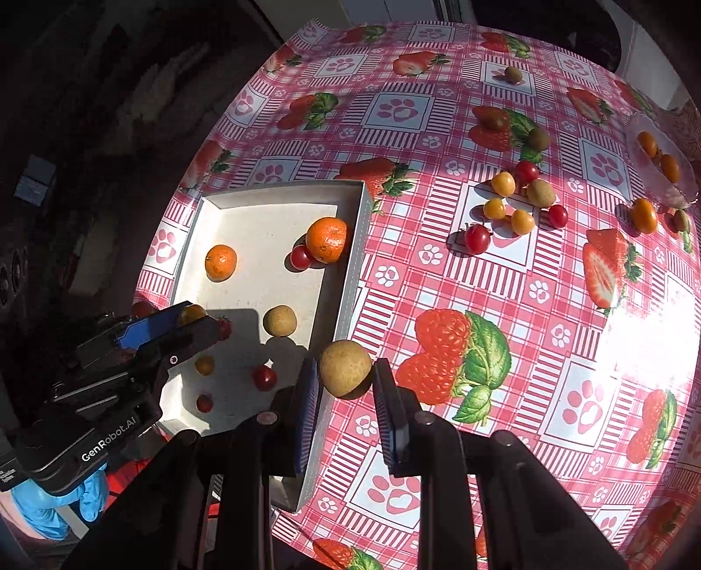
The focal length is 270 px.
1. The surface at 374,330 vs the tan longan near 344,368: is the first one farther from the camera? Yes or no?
Yes.
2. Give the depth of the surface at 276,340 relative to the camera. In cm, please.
Approx. 24.5 centimetres.
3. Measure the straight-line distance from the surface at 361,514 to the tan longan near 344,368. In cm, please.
Approx. 18.3 centimetres.
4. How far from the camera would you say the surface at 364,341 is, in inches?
Approx. 8.7 inches.
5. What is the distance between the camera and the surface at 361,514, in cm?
Approx. 18.6 centimetres.
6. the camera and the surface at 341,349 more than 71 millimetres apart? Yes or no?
Yes.
